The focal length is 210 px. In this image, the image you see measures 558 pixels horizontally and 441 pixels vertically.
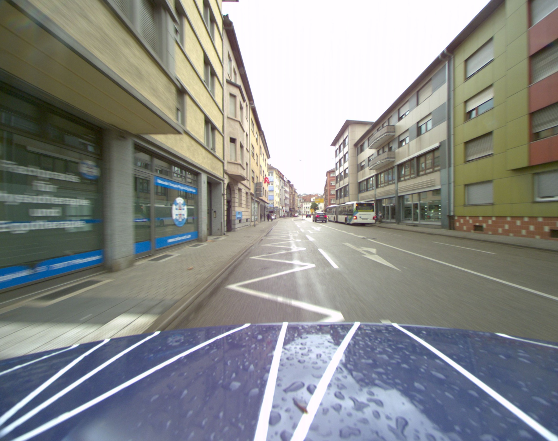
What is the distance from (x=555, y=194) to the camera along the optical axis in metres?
9.83

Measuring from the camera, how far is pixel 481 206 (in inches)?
533

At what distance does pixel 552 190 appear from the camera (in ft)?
32.6

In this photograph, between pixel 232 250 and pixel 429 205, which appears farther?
pixel 429 205

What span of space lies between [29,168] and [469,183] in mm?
22445

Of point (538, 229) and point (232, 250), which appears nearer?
point (232, 250)

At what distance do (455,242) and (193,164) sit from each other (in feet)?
45.5

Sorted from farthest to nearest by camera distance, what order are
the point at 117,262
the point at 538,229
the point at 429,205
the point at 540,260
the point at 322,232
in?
the point at 429,205
the point at 322,232
the point at 538,229
the point at 540,260
the point at 117,262

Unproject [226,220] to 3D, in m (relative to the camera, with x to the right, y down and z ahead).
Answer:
(-4.16, 0.01, 17.19)

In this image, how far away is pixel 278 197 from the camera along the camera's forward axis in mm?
71736

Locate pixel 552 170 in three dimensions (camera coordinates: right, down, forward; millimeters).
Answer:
(13071, -2403, 9741)

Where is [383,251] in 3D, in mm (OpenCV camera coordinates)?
(4159, 1243, 8430)

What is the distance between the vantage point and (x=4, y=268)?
3.46 meters

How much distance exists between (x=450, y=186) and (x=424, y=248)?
10.4 metres

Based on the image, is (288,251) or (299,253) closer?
(299,253)

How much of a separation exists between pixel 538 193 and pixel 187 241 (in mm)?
17525

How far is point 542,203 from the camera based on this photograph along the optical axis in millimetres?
10389

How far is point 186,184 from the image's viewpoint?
9549 millimetres

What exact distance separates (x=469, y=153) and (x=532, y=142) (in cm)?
432

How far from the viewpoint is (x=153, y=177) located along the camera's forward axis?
7.07 metres

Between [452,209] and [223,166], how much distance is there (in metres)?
17.3

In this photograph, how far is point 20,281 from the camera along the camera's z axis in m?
3.61

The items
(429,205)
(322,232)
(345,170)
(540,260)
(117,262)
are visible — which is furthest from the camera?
(345,170)
